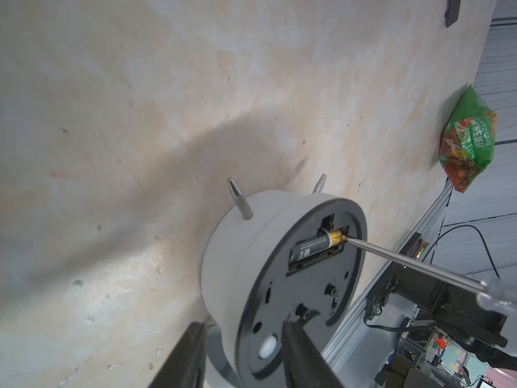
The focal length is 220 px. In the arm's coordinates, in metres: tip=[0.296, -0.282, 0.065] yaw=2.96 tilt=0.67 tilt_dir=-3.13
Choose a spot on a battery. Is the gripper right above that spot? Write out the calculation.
Battery: pixel (316, 244)
Spot straight below the gripper: (236, 326)
Gap right in the image ≈ 0.046 m
Gap up in the image ≈ 0.024 m
Image right, in the arm's axes = (cos(yaw), sin(yaw)) = (cos(2.96), sin(2.96)) = (-0.984, 0.181)
Image up, in the arm's axes = (-sin(yaw), cos(yaw)) = (-0.181, -0.984)
Move = gap right · image right + gap up · image up = 0.046 · (-0.984, 0.181) + 0.024 · (-0.181, -0.984) = (-0.050, -0.015) m
New position = tip + move = (0.296, -0.282) + (-0.050, -0.015) = (0.246, -0.297) m
Distance to move = √((-0.050)² + (-0.015)²) = 0.052 m
Lined up (within 0.02 m)? 0.052 ≥ 0.02, so no
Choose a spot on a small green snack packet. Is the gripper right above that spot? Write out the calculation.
Small green snack packet: pixel (468, 138)
Spot straight below the gripper: (236, 326)
Gap right in the image ≈ 0.425 m
Gap up in the image ≈ 0.056 m
Image right, in the arm's axes = (cos(yaw), sin(yaw)) = (cos(2.96), sin(2.96)) = (-0.984, 0.181)
Image up, in the arm's axes = (-sin(yaw), cos(yaw)) = (-0.181, -0.984)
Move = gap right · image right + gap up · image up = 0.425 · (-0.984, 0.181) + 0.056 · (-0.181, -0.984) = (-0.428, 0.022) m
New position = tip + move = (0.296, -0.282) + (-0.428, 0.022) = (-0.132, -0.260) m
Distance to move = √((-0.428)² + 0.022²) = 0.429 m
Lined up (within 0.02 m)? 0.429 ≥ 0.02, so no
